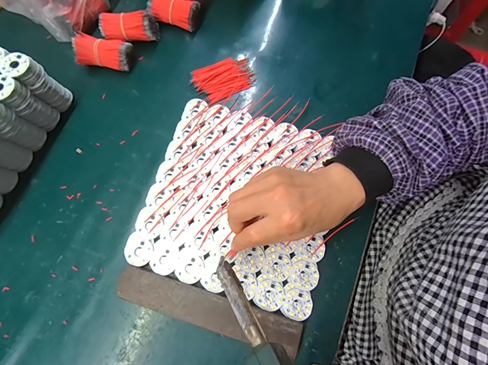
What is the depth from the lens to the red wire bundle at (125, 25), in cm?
38.8
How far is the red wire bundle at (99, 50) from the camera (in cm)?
37.6
